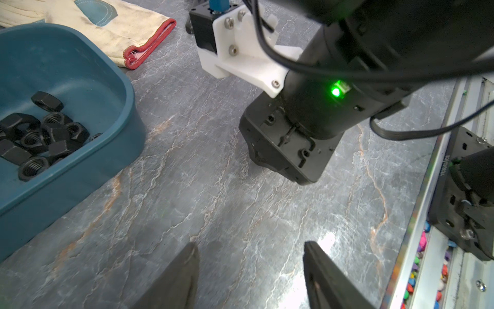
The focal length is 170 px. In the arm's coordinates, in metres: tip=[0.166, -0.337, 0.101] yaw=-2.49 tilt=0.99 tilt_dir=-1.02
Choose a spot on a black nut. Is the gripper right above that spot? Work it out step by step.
Black nut: pixel (43, 100)
Going straight down, the gripper lands at: (235, 252)
Gap right in the picture ~ -0.217 m
Gap up in the picture ~ 0.136 m
Picture right, in the arm's axes = (cos(yaw), sin(yaw)) = (cos(-2.49), sin(-2.49)) = (-0.795, -0.606)
Picture up, in the arm's axes = (-sin(yaw), cos(yaw)) = (0.606, -0.795)
Move = gap right * picture right + gap up * picture up = -0.217 * (-0.795, -0.606) + 0.136 * (0.606, -0.795) = (0.255, 0.023) m
Target = tip + move = (0.166, -0.337) + (0.255, 0.023) = (0.421, -0.314) m
Distance to move = sqrt(0.255**2 + 0.023**2) = 0.256 m
Lined up (within 0.02 m)? 0.256 >= 0.02, so no
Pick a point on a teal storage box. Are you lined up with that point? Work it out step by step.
Teal storage box: pixel (54, 61)
Going straight down, the gripper lands at: (235, 252)
Gap right in the picture ~ -0.210 m
Gap up in the picture ~ 0.173 m
Picture right, in the arm's axes = (cos(yaw), sin(yaw)) = (cos(-2.49), sin(-2.49)) = (-0.795, -0.606)
Picture up, in the arm's axes = (-sin(yaw), cos(yaw)) = (0.606, -0.795)
Move = gap right * picture right + gap up * picture up = -0.210 * (-0.795, -0.606) + 0.173 * (0.606, -0.795) = (0.272, -0.010) m
Target = tip + move = (0.166, -0.337) + (0.272, -0.010) = (0.438, -0.347) m
Distance to move = sqrt(0.272**2 + (-0.010)**2) = 0.272 m
Lined up (within 0.02 m)? 0.272 >= 0.02, so no
